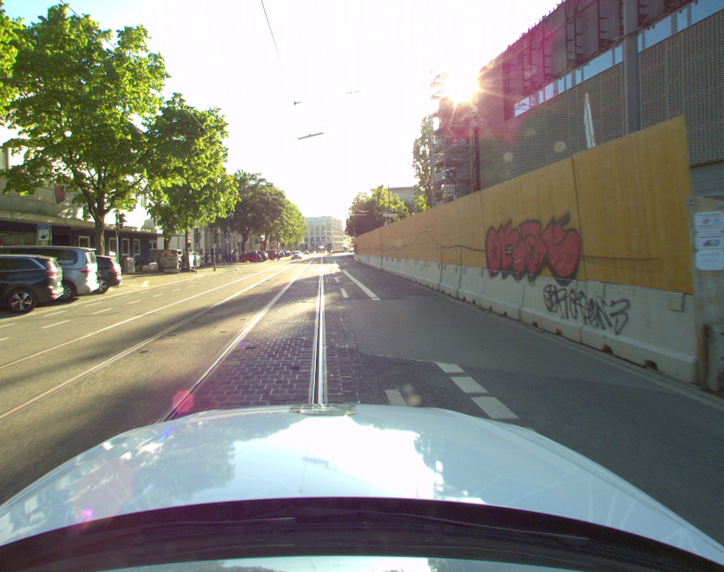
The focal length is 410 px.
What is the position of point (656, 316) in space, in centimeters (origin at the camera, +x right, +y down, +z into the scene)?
(366, 35, 566)

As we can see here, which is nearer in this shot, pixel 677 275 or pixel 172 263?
pixel 677 275

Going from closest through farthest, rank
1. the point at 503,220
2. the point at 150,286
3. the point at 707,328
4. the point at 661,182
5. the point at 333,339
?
the point at 707,328 → the point at 661,182 → the point at 333,339 → the point at 503,220 → the point at 150,286

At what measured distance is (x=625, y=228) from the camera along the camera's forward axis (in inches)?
236

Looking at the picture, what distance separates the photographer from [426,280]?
16697 millimetres

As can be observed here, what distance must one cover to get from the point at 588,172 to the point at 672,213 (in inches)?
63.3

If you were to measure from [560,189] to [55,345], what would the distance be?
915cm

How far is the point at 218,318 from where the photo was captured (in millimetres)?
9168

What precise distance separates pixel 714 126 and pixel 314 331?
25.1 metres

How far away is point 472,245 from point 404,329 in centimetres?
494

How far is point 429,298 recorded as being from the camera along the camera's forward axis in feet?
42.6

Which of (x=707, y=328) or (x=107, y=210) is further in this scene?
(x=107, y=210)

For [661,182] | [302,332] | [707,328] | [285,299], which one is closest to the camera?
[707,328]

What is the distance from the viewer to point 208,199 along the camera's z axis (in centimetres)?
2921

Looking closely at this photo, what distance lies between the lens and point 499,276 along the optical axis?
10.3 m

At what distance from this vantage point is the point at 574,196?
7.01m

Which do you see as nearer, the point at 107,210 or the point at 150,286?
the point at 107,210

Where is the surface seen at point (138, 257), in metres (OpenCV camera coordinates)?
(-18.36, -2.27, 31.67)

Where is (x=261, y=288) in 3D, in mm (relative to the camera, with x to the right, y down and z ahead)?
(-4198, 73, 16563)

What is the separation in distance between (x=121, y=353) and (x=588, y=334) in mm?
7348

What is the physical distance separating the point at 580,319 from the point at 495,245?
350 centimetres

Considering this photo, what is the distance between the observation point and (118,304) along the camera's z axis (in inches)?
497

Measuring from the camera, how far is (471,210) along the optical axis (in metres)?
11.6
